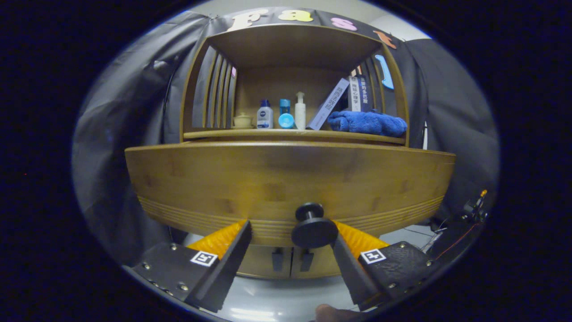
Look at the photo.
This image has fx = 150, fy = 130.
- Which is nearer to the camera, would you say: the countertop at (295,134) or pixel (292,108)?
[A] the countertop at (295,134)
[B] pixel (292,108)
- [A] the countertop at (295,134)
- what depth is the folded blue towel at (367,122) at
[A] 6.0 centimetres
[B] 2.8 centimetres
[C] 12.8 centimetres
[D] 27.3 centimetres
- [D] 27.3 centimetres
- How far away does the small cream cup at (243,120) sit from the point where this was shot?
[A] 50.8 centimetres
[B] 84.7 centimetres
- [A] 50.8 centimetres
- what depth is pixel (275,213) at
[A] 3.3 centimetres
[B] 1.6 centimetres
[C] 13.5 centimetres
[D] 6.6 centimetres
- [C] 13.5 centimetres
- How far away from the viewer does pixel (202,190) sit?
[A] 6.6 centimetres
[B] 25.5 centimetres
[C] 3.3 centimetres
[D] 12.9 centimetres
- [D] 12.9 centimetres
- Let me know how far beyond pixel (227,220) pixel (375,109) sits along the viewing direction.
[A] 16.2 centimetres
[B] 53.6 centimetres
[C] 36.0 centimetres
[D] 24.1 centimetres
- [D] 24.1 centimetres
